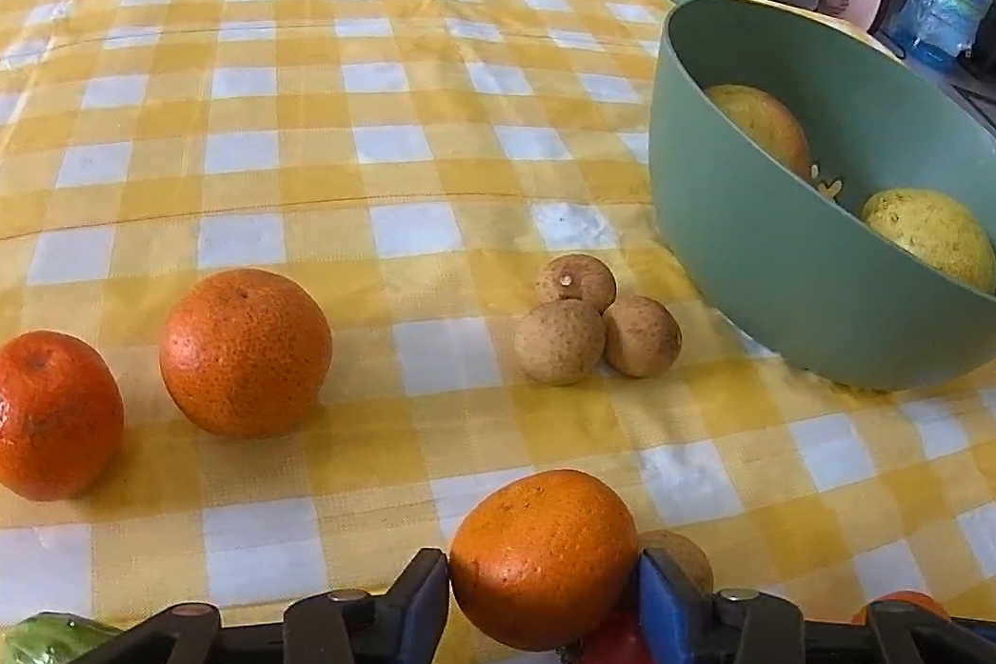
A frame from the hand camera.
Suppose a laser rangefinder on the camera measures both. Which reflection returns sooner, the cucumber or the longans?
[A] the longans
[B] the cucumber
B
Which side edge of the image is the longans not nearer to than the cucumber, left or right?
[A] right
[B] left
B
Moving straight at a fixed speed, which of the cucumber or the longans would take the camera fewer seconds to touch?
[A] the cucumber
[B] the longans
A
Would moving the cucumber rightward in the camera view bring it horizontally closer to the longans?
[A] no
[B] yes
B
